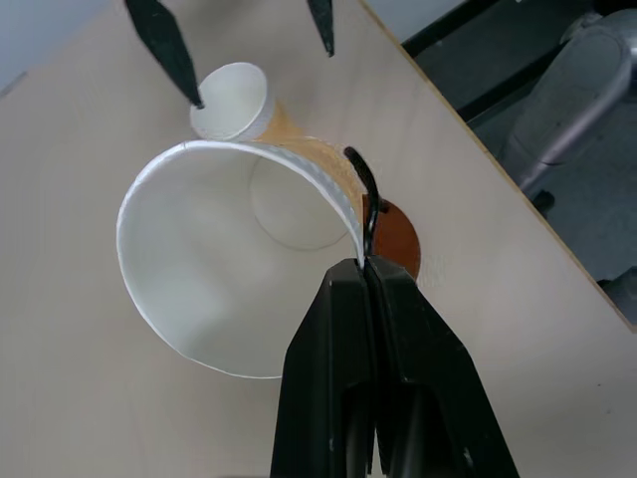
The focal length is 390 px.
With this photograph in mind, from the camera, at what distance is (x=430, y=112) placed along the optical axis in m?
0.338

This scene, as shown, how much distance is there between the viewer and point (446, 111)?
333 mm

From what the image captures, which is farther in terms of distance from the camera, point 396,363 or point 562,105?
point 562,105

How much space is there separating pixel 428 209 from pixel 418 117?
86 millimetres

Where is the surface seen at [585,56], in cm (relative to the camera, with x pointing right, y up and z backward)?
(26.3, 18.4, -38.2)

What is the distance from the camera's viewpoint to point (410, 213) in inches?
12.72

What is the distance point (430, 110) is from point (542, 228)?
0.135m

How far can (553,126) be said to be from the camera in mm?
428

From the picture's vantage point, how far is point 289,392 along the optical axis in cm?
6.1

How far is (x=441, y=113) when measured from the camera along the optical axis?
0.334m

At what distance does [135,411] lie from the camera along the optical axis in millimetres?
373

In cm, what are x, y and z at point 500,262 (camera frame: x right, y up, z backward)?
(13.4, -1.6, -29.1)

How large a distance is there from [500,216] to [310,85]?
0.714 feet

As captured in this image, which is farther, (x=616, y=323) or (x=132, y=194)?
(x=616, y=323)

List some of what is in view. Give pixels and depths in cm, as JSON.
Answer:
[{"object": "cup", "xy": [229, 269], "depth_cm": 14.3}]

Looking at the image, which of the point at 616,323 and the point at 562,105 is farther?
the point at 562,105

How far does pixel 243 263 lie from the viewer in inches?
5.85

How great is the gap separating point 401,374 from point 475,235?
0.266 metres
